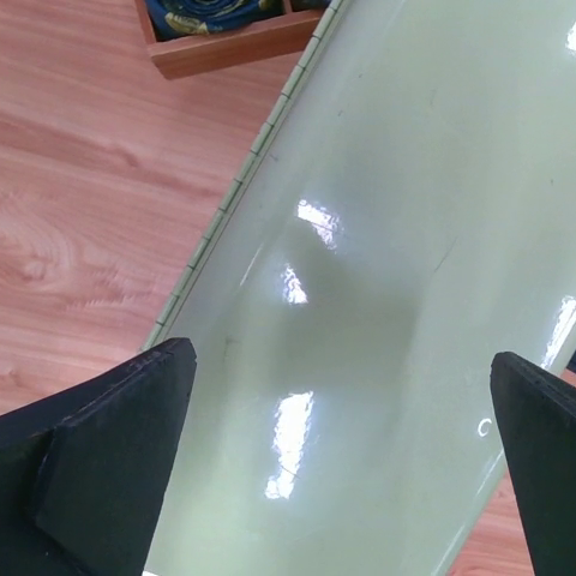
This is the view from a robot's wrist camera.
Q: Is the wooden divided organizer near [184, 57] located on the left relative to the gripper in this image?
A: Yep.
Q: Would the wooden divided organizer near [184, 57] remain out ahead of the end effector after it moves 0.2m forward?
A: Yep.
